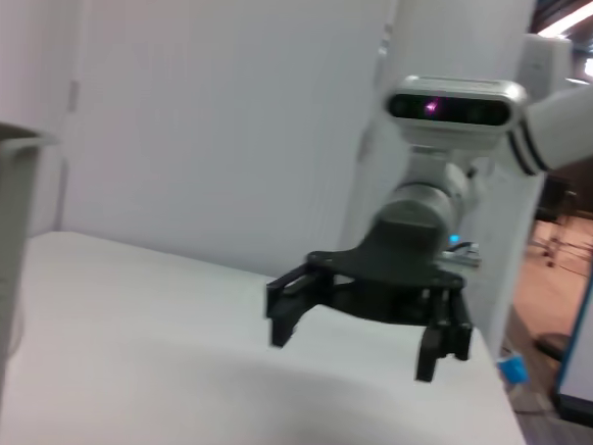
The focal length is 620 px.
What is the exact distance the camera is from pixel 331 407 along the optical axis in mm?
515

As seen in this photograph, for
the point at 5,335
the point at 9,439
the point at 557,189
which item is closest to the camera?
the point at 5,335

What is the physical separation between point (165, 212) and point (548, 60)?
43.59 inches

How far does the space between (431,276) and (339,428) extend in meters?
0.159

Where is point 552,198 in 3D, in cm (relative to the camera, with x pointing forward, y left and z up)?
(481.4, -196.2, 18.4)

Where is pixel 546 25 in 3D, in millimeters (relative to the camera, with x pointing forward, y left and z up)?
(3587, -1421, 1125)

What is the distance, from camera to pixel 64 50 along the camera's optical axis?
31.35 inches

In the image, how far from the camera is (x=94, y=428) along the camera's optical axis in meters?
0.425

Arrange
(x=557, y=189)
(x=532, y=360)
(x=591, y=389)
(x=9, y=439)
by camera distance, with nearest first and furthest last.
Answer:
1. (x=9, y=439)
2. (x=591, y=389)
3. (x=532, y=360)
4. (x=557, y=189)

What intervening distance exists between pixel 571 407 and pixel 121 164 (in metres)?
1.791

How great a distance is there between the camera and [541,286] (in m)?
4.046

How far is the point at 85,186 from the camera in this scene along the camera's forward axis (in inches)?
34.31

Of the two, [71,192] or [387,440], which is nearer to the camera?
[387,440]

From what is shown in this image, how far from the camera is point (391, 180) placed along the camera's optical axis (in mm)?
839

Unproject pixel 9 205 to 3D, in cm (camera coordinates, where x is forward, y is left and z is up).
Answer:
(30.6, 14.0, 0.8)

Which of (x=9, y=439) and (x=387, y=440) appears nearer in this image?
(x=9, y=439)

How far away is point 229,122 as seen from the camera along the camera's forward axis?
0.838 m

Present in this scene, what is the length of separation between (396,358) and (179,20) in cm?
50.8

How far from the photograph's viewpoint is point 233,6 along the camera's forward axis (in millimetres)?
806

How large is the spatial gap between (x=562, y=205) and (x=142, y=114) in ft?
14.974

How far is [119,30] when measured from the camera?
2.702 feet

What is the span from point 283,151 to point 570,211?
14.798 ft

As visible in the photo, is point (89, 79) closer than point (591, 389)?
Yes
